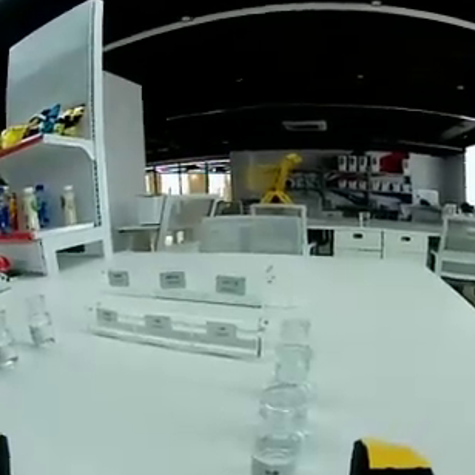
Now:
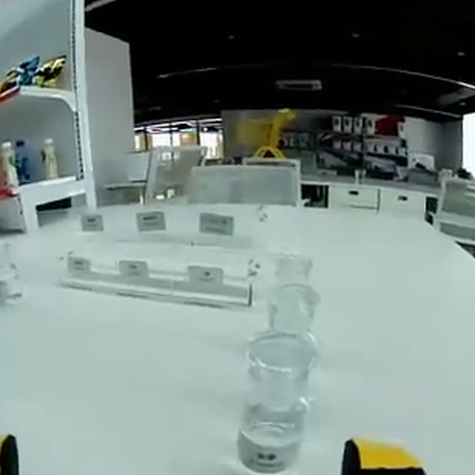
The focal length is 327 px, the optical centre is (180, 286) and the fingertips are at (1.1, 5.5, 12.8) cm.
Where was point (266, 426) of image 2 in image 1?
[272, 452]
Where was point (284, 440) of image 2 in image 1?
[285, 460]
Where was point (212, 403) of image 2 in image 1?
[230, 438]
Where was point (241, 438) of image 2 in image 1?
[253, 462]
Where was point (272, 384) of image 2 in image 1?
[275, 421]
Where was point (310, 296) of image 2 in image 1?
[307, 355]
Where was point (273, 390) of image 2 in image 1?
[275, 425]
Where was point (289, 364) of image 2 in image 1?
[288, 407]
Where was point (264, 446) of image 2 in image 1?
[270, 464]
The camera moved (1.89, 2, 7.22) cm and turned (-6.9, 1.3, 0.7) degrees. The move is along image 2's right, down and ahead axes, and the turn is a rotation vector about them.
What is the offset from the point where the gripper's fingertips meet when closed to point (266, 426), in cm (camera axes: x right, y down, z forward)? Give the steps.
Same point in image 1: (272, 452)
Lens distortion: too large to triangulate
Estimated depth ≈ 17.6 cm
Right of the camera ≈ 5.1 cm
Down from the camera ≈ 8.3 cm
From the fingertips = (right, down, depth) − fingertips = (5.1, 8.3, 17.6) − (1.1, 5.5, 12.8) = (4.0, 2.8, 4.8) cm
Between the fingers? no
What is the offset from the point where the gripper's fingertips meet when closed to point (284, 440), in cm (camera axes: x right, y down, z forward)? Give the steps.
Same point in image 1: (285, 460)
Lens distortion: too large to triangulate
Estimated depth ≈ 17.4 cm
Right of the camera ≈ 6.3 cm
Down from the camera ≈ 9.2 cm
From the fingertips = (right, down, depth) − fingertips = (6.3, 9.2, 17.4) − (1.1, 5.5, 12.8) = (5.2, 3.7, 4.6) cm
Between the fingers? no
